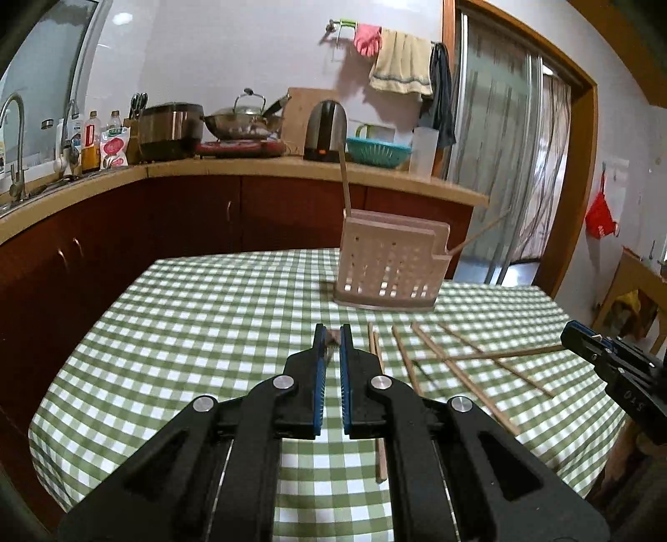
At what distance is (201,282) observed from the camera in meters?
0.430

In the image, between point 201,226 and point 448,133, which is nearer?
point 201,226

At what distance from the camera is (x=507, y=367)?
0.998ft

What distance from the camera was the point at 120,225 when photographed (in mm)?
562

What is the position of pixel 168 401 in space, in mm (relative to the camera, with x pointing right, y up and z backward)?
(-177, -142, -207)

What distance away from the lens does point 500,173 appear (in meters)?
1.430

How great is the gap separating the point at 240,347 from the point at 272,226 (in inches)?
19.80

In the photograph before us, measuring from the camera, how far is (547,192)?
1.484 m

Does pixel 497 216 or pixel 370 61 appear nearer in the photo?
pixel 370 61

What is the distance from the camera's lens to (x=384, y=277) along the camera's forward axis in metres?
0.398

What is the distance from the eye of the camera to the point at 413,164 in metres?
1.011

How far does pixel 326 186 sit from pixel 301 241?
18.3 centimetres

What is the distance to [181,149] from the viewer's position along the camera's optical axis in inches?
30.25

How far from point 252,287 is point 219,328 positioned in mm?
121

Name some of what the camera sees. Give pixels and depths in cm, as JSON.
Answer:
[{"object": "checked tabletop", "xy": [209, 300], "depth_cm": 38.4}, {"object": "perforated holder", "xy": [390, 267], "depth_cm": 38.9}]

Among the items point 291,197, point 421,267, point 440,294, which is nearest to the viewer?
point 421,267

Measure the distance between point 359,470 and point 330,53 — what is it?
144.8 cm

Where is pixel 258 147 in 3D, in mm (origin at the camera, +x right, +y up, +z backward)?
(-246, 401, -754)
